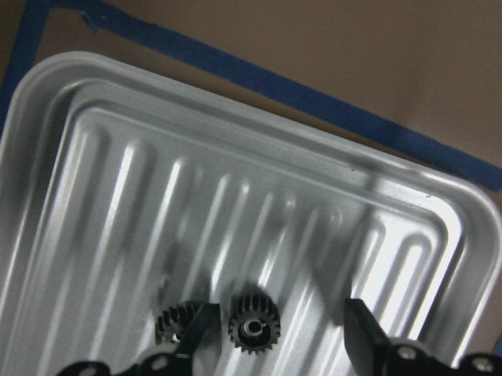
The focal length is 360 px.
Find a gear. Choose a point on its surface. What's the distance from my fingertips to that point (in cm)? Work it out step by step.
Where the fingertips would meet: pixel (279, 319), depth ≈ 16.0 cm
Gear: pixel (253, 324), depth ≈ 15.1 cm
Forward = object depth − fingertip depth = 15.1 − 16.0 = -0.9 cm
Right of the fingertips ≈ -1.1 cm
Down from the fingertips ≈ -0.1 cm
Distance = √(forward² + right² + down²) = √((-0.9)² + (-1.1)² + (-0.1)²) = 1.4 cm
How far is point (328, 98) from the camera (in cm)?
14.9
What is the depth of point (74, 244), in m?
0.154
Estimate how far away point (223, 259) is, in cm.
15.5
